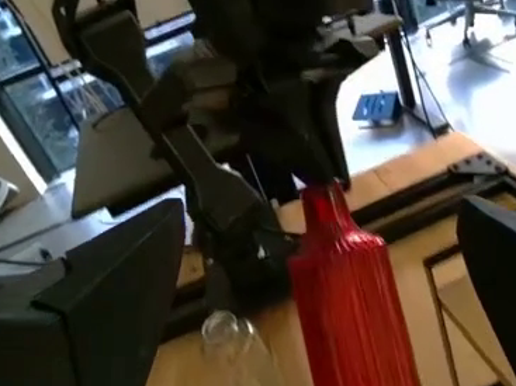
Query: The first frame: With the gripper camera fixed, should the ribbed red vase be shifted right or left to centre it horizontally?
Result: Left.
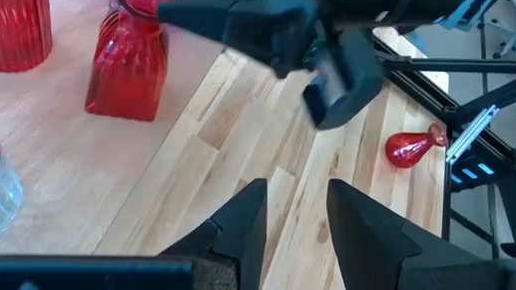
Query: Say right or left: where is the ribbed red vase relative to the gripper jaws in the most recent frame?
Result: Left.
